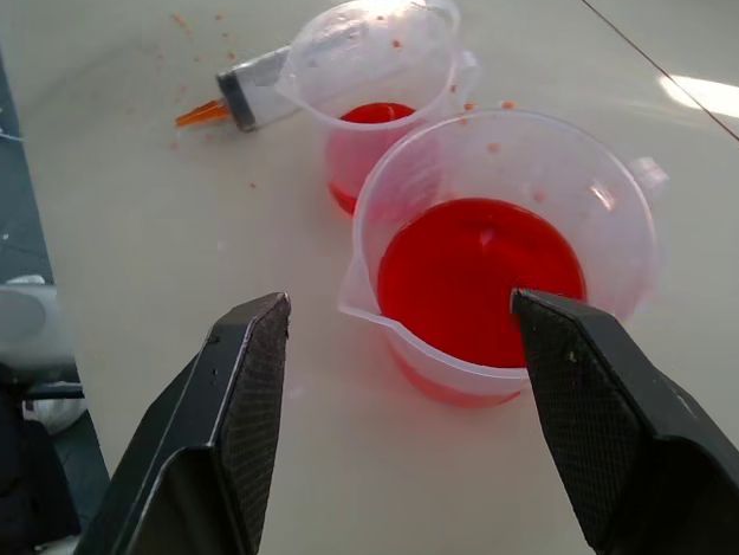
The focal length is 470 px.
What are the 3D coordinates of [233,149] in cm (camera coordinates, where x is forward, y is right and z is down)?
(29.6, -8.6, -8.1)

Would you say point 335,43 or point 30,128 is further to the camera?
point 30,128

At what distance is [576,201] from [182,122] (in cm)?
24.3

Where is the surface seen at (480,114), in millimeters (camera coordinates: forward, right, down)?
(172, 41, -60)

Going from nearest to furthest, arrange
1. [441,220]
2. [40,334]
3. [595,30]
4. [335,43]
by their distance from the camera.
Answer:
[441,220] → [335,43] → [595,30] → [40,334]

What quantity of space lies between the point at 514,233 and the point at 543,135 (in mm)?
50

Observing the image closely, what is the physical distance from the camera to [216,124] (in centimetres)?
30.4

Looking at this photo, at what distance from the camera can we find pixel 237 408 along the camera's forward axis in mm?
64

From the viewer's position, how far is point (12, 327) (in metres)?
0.41

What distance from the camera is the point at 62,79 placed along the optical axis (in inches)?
13.07

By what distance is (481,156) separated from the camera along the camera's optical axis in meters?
0.19

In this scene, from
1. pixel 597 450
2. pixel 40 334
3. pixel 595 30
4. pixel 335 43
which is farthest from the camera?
pixel 40 334

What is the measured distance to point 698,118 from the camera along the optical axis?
28.5cm

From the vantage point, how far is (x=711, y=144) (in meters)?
0.28

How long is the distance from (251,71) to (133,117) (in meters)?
0.09

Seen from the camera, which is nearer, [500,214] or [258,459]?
[258,459]

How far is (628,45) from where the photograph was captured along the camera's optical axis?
31.0cm

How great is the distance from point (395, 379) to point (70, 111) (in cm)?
29.2

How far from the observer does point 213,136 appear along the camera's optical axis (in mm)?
301

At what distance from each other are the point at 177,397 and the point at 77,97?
34.8 centimetres

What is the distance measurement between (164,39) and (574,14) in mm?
294

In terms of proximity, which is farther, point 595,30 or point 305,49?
point 595,30

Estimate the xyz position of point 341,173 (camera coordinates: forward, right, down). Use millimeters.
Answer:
(241, -15, -54)
